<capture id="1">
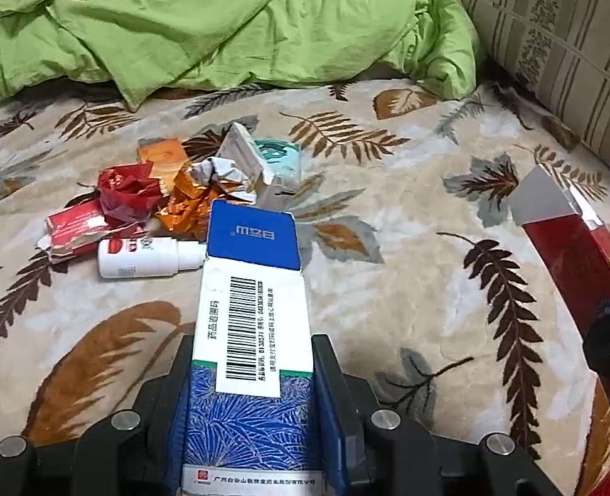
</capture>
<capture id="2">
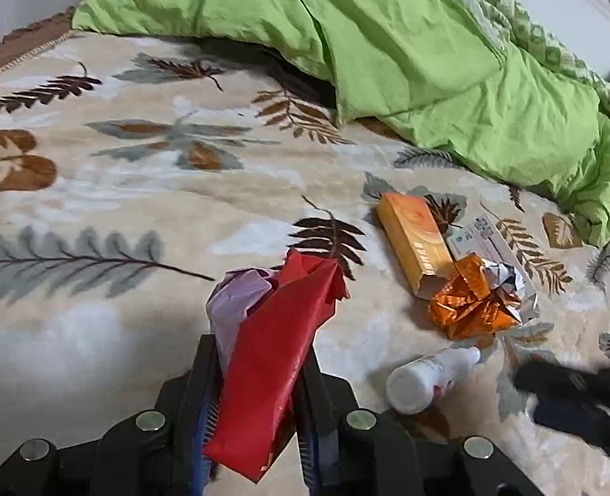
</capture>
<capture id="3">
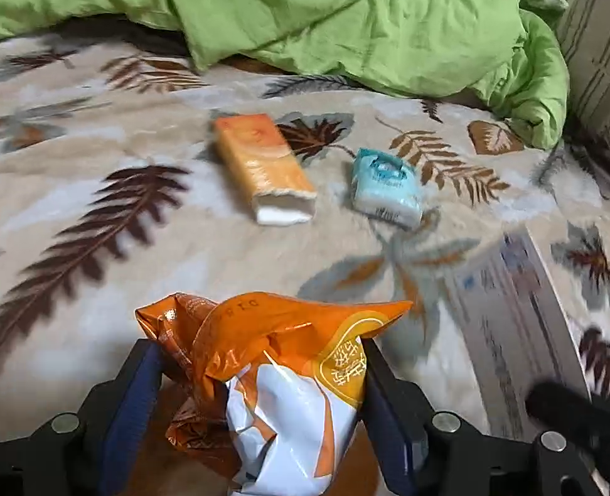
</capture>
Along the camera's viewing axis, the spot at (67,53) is 0.381 m out.
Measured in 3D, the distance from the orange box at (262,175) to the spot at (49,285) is 0.152 m.
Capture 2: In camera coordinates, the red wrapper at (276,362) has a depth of 0.089 m.
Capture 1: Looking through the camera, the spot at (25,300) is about 0.242 m away.
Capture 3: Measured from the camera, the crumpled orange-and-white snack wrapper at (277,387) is 0.084 m away.
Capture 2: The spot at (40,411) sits 0.135 m from the camera.
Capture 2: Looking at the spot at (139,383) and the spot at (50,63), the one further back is the spot at (50,63).
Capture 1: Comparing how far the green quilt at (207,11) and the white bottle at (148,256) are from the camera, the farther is the green quilt.
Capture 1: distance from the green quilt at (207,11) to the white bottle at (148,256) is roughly 0.453 m
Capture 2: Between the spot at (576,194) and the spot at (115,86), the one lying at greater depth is the spot at (576,194).
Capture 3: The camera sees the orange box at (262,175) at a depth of 0.255 m.
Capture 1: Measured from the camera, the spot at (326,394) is 0.091 m away.
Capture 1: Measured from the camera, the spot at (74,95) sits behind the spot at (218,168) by 0.226 m.
